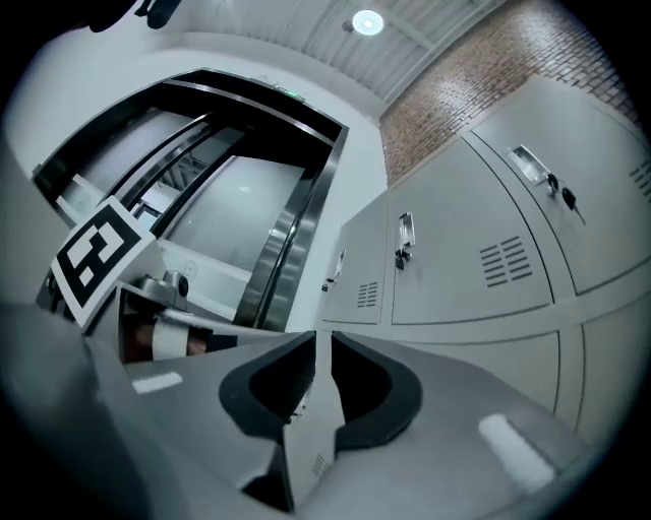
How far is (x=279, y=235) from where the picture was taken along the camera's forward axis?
818mm

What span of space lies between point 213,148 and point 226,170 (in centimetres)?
24.9

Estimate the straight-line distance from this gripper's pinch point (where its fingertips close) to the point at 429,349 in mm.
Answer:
199

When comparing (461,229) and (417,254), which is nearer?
(461,229)

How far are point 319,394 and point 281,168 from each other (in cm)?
127.4

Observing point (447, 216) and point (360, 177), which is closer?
point (447, 216)

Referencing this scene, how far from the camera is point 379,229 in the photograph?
443 mm

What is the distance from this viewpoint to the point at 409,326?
0.766ft

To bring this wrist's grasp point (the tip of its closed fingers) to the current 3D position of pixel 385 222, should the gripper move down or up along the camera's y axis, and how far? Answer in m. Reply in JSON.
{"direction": "up", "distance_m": 0.157}

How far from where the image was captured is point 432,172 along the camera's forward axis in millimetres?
321

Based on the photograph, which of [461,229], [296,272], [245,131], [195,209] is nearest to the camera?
[461,229]

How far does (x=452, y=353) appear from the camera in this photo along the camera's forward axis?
0.152 metres

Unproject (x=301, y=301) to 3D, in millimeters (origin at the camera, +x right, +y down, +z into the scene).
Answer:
(-89, 163, 556)

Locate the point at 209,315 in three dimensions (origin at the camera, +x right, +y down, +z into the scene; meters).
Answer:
(-0.500, 0.249, 0.545)

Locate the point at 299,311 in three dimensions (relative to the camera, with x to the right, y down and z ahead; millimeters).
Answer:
(-94, 196, 539)

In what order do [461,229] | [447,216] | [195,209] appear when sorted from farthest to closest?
[195,209] > [447,216] > [461,229]

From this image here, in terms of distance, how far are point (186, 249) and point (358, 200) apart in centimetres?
100.4

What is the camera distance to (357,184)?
101.8cm

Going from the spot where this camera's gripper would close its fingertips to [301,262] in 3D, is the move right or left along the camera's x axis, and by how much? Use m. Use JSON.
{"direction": "left", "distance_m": 0.086}

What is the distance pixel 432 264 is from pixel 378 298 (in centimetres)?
13.8

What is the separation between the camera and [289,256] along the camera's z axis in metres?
0.582

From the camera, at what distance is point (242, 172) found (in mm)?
854

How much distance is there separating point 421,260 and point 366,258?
18.3 centimetres

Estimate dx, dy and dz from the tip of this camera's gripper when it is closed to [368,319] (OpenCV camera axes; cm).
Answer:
(10.5, 8.8, 22.1)

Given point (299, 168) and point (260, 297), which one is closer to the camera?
point (260, 297)

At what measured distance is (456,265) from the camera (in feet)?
0.665

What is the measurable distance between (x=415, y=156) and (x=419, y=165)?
1022 mm
